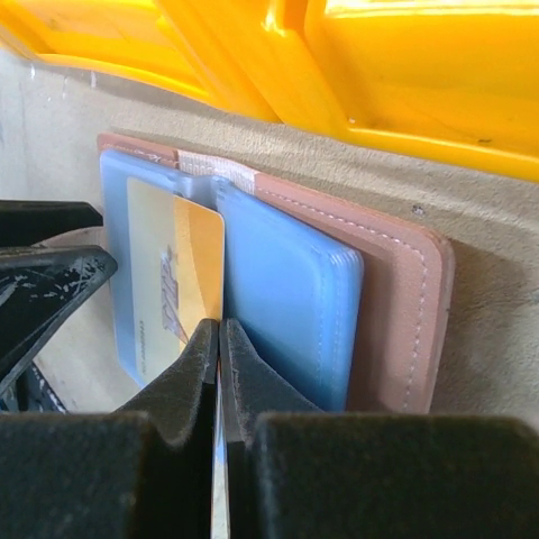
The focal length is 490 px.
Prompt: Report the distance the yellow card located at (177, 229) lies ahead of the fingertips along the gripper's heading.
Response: 0.03 m.

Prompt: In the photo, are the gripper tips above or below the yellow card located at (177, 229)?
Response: Below.

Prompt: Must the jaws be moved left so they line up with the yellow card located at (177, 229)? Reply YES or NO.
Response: YES.

